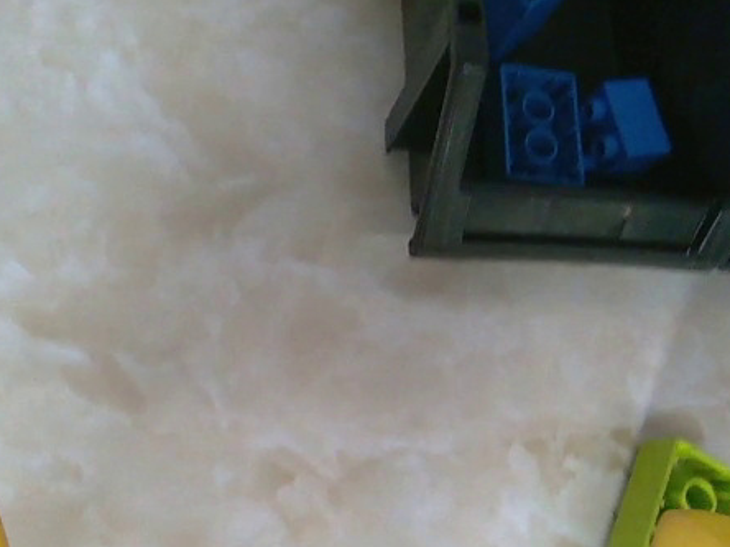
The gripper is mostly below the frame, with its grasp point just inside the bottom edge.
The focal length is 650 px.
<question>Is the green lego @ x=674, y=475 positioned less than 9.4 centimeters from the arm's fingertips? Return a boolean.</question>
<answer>False</answer>
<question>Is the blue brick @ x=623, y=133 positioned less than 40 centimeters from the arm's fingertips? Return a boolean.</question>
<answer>True</answer>
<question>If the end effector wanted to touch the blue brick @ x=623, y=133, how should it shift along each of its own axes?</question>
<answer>Right: 11.0 centimeters, up: 2.4 centimeters and forward: 17.5 centimeters</answer>
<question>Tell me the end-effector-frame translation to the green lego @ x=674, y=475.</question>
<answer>Right: 12.3 centimeters, down: 8.2 centimeters and forward: 10.9 centimeters</answer>
